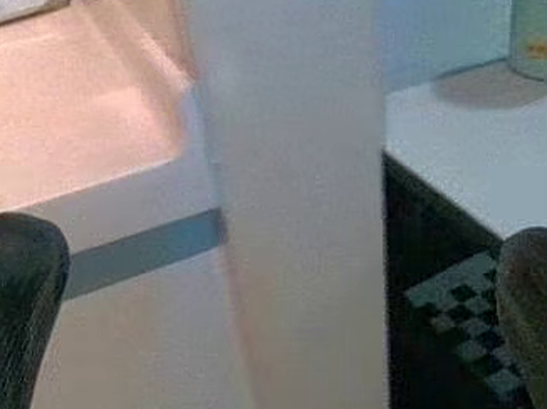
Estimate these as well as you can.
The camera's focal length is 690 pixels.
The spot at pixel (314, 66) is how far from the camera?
0.335 m
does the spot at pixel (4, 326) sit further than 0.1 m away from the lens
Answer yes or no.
no
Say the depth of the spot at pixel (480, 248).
0.416 m
